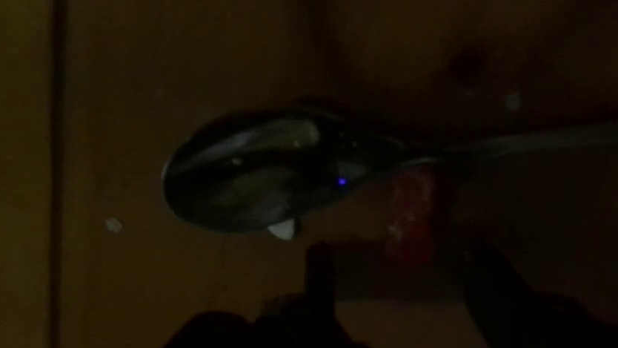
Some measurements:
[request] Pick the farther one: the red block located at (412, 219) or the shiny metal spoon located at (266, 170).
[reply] The red block, it's more distant.
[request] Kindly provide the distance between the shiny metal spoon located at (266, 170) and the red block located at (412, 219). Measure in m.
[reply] Somewhere around 0.049 m.
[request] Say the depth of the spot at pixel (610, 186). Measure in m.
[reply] Somewhere near 0.158 m.
